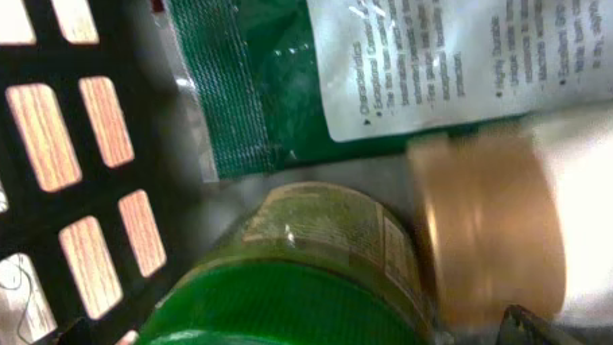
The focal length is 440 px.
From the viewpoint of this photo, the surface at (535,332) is 0.076 metres away.
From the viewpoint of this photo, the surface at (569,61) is 0.115 metres away.
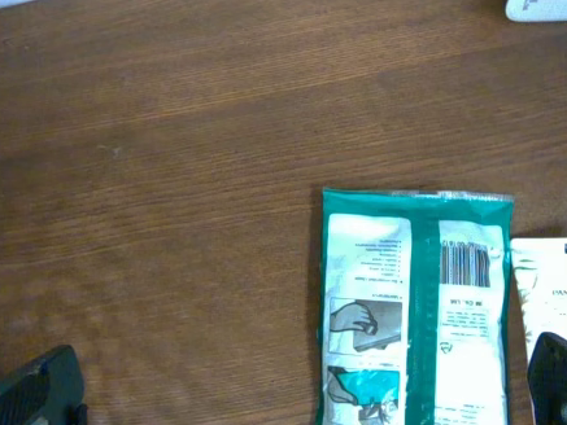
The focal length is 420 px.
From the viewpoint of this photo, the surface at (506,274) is 0.298 metres away.
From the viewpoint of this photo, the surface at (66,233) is 0.359 metres away.
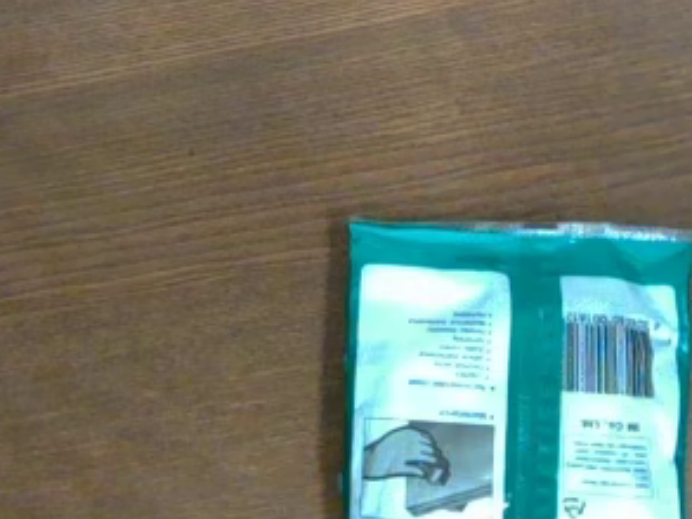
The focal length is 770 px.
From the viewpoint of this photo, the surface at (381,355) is 0.312 metres away.
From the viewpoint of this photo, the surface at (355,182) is 0.345 metres away.
